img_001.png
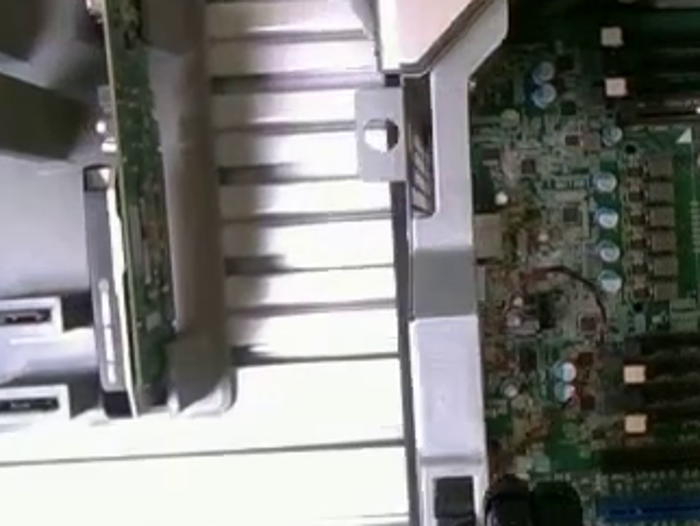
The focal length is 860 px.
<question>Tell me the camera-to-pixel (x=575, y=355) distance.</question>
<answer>35.2 centimetres</answer>
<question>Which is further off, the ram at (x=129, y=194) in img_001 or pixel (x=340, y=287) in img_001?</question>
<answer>pixel (x=340, y=287) in img_001</answer>
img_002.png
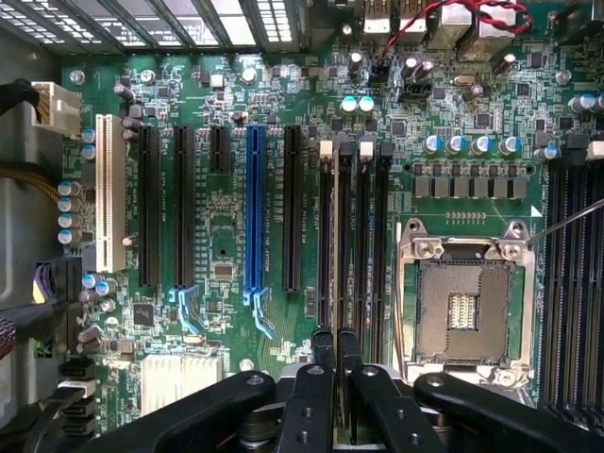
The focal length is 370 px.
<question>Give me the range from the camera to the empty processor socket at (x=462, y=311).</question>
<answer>20.5 centimetres</answer>
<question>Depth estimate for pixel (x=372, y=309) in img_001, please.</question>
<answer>38.0 centimetres</answer>
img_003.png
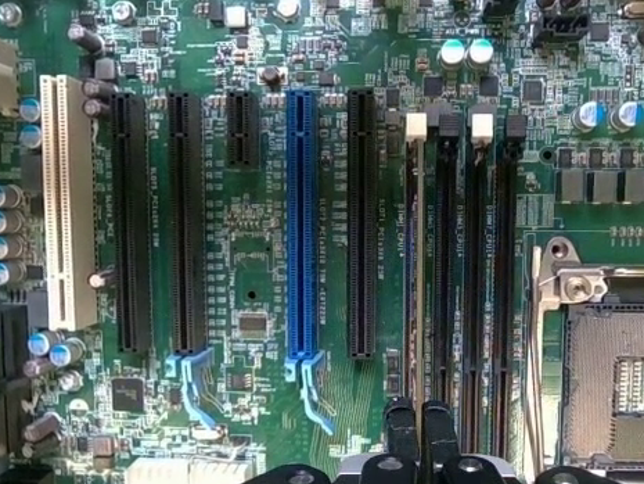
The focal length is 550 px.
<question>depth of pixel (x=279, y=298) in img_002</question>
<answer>21.2 centimetres</answer>
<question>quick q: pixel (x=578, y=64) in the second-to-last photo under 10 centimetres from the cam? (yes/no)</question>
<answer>no</answer>
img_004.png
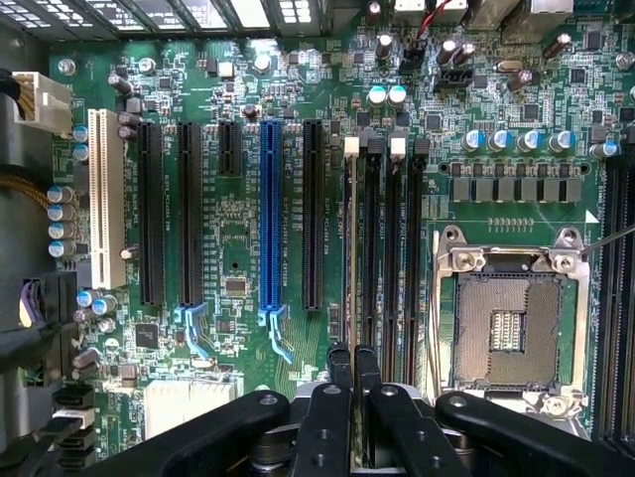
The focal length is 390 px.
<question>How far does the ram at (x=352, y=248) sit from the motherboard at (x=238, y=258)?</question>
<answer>5.8 centimetres</answer>
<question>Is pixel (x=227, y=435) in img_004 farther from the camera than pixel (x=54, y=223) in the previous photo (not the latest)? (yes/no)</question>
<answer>no</answer>
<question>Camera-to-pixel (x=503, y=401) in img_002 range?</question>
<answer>9.1 centimetres</answer>
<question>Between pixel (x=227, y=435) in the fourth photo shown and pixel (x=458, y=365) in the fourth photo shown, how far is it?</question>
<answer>13.9 centimetres</answer>
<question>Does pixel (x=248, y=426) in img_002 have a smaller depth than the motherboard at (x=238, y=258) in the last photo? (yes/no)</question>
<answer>yes</answer>
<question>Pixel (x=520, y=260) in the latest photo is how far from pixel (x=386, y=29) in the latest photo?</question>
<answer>12.9 centimetres</answer>
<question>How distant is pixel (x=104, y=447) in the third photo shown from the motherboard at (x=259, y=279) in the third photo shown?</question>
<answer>8.6 centimetres</answer>
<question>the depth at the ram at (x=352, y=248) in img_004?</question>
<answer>18.9 centimetres</answer>
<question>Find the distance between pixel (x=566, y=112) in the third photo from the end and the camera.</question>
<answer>20.0 centimetres</answer>
